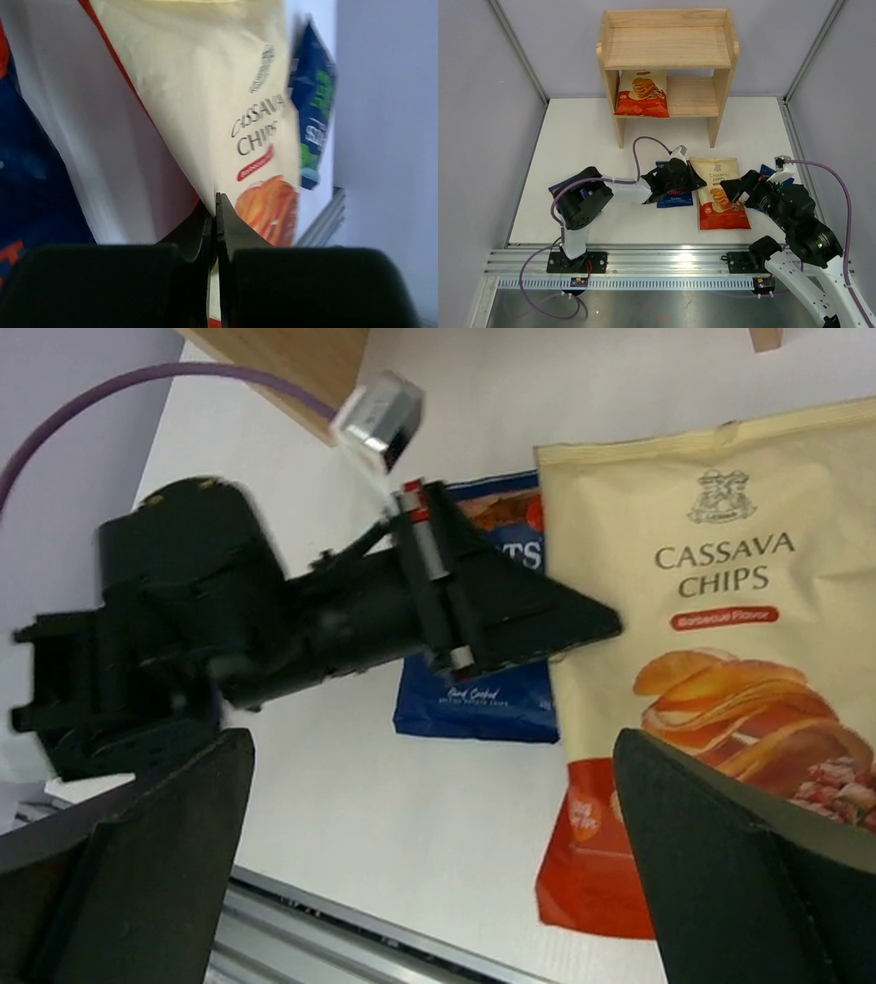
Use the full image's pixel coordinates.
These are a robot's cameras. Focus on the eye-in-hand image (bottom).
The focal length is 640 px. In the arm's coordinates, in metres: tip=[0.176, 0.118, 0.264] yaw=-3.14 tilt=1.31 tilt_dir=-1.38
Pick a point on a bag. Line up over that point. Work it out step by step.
Bag: pixel (759, 636)
Spot straight below the gripper: (708, 835)
Error right in the image ≈ 0.048 m
Error up in the image ≈ 0.089 m
Image right, in the arm's axes = (cos(yaw), sin(yaw)) = (cos(-3.14), sin(-3.14)) = (-1.000, -0.002)
Image up, in the arm's axes = (-sin(yaw), cos(yaw)) = (0.002, -1.000)
Move = error right × image right + error up × image up = 0.048 × (-1.000, -0.002) + 0.089 × (0.002, -1.000) = (-0.048, -0.089) m
Target = tip + move = (0.176, 0.118) + (-0.048, -0.089) = (0.128, 0.029) m
Distance to move = √((-0.048)² + (-0.089)²) = 0.101 m
Already lined up (within 0.02 m)? 0.101 ≥ 0.02, so no
